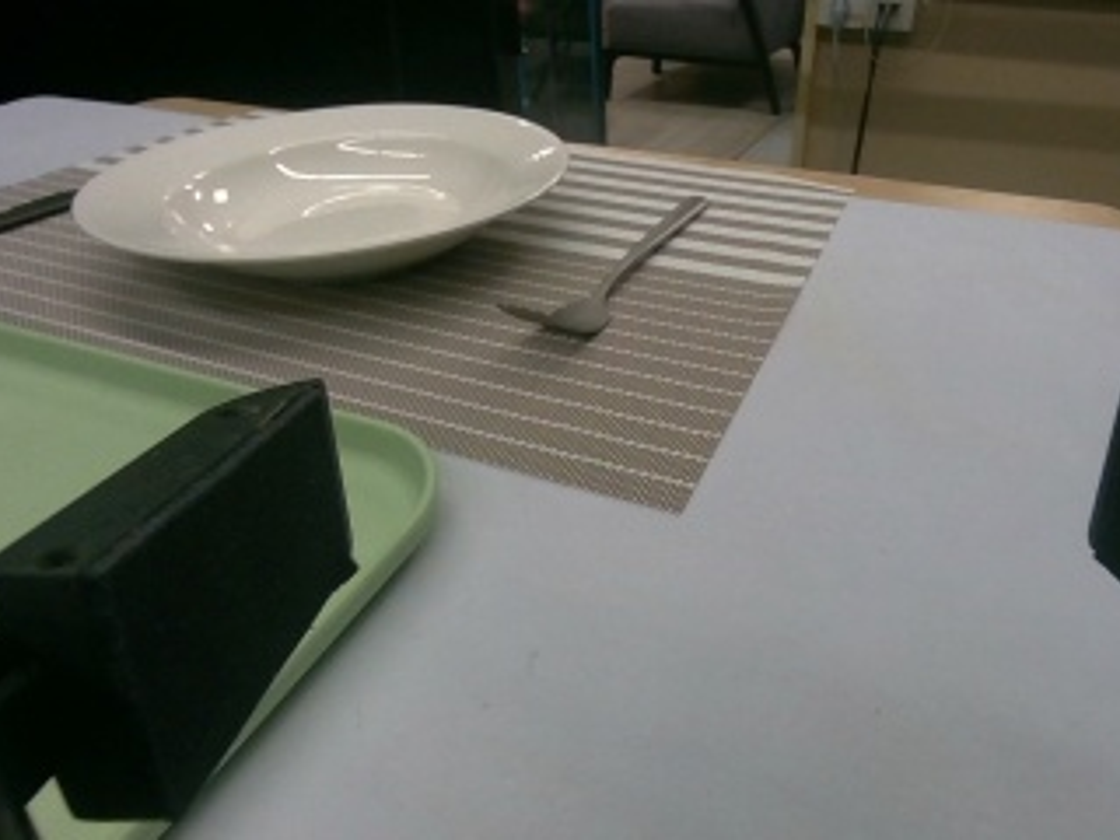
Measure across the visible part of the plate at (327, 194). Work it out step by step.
Actual span ≈ 19.9 cm
Edge pixels: (82, 192), (544, 192)
Span in the image = 544 - 82 = 462 px
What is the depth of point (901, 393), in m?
0.27
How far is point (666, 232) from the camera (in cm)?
37.7
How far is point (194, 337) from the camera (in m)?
0.29
